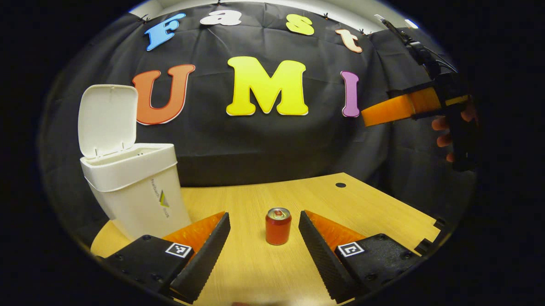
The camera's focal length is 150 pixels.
[request] What's the camera's distance to pixel column 324, row 192? [m] No need to be exact.
[reply] 0.63 m
[request] What's the camera's distance to the wooden desk located at column 379, row 205? [m] No need to be exact.
[reply] 0.51 m
[request] What's the camera's distance to pixel column 389, row 140? [m] No need to be exact.
[reply] 0.74 m
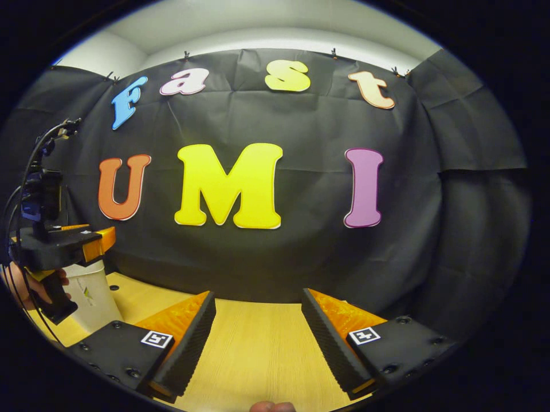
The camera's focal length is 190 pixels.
[request] What's the camera's distance to the cloth wall located at column 290, row 269? [m] No need to be exact.
[reply] 0.59 m
[request] What's the camera's distance to pixel column 364, row 305? [m] No need to be exact.
[reply] 0.61 m
[request] What's the camera's distance to pixel column 336, row 115? [m] No need to be exact.
[reply] 0.59 m
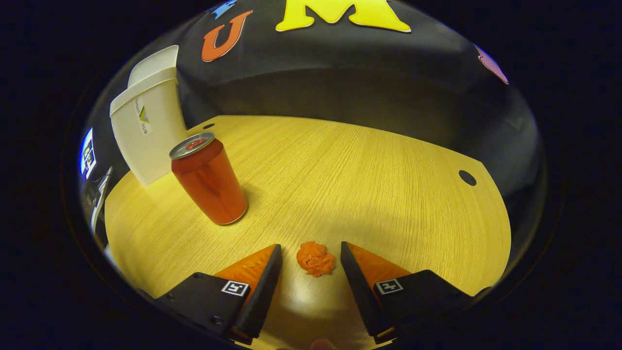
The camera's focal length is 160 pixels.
[request] What's the camera's distance to the table located at column 364, row 184? [m] No need to be exact.
[reply] 0.22 m
[request] What's the camera's distance to the can located at column 209, row 181? [m] No need to be exact.
[reply] 0.12 m
[request] What's the camera's distance to the crumpled orange paper located at column 316, row 259? [m] No need to be exact.
[reply] 0.13 m
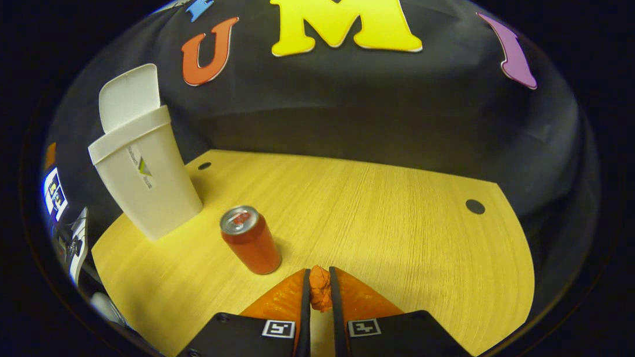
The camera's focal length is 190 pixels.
[request] What's the camera's distance to the crumpled paper located at column 320, row 288? [m] No need to be exact.
[reply] 0.10 m
[request] What's the camera's distance to pixel column 471, row 139? [m] No need to be exact.
[reply] 0.35 m
[request] What's the camera's distance to pixel column 213, row 93? [m] No need to be exact.
[reply] 0.49 m
